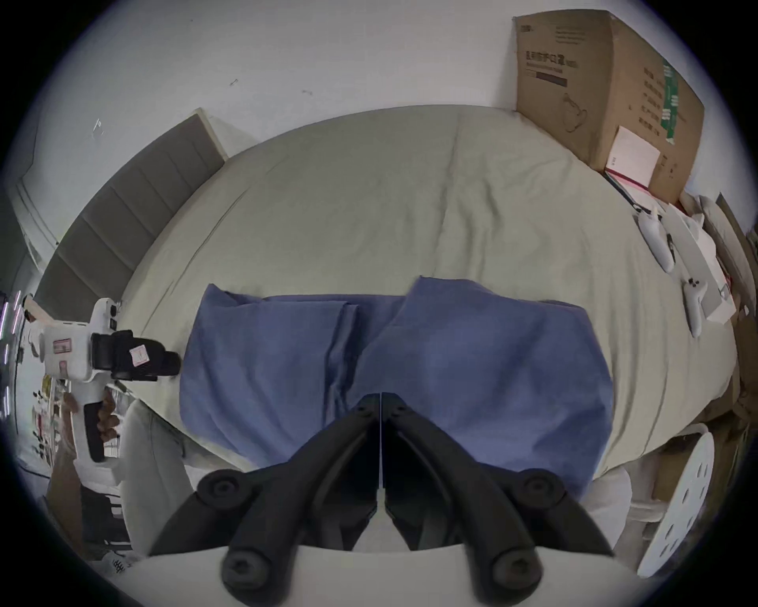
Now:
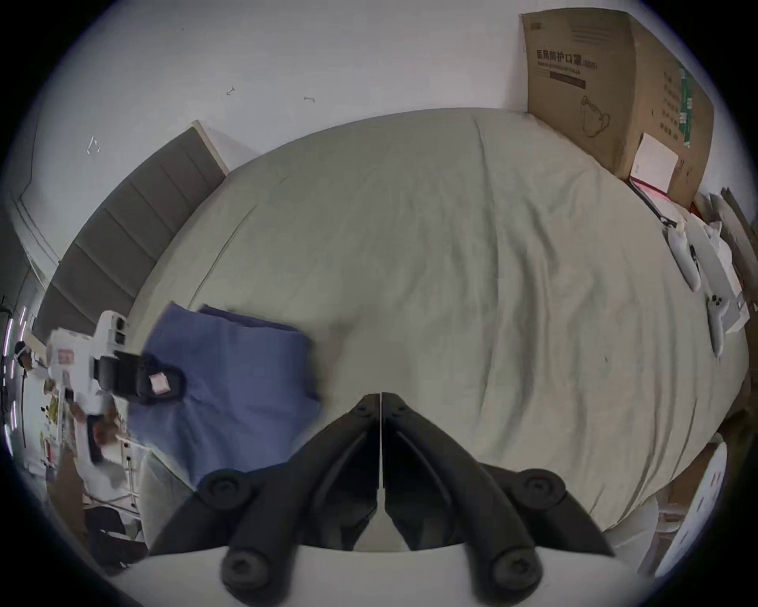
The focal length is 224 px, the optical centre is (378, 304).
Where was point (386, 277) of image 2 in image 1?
[347, 236]
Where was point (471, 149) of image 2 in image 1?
[445, 139]
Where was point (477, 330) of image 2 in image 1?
[415, 273]
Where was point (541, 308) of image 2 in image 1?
[478, 259]
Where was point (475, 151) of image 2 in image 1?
[448, 140]
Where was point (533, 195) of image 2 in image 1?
[492, 175]
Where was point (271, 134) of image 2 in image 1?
[270, 124]
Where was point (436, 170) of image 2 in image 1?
[408, 156]
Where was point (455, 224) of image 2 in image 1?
[413, 197]
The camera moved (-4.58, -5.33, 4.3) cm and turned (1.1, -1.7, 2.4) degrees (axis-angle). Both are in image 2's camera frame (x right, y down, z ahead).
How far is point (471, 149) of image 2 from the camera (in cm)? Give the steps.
In image 1: (445, 139)
Lens distortion: too large to triangulate
Depth by eye ≈ 38.4 cm
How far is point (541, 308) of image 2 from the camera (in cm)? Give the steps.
In image 1: (478, 259)
Lens distortion: too large to triangulate
Depth by eye ≈ 18.5 cm
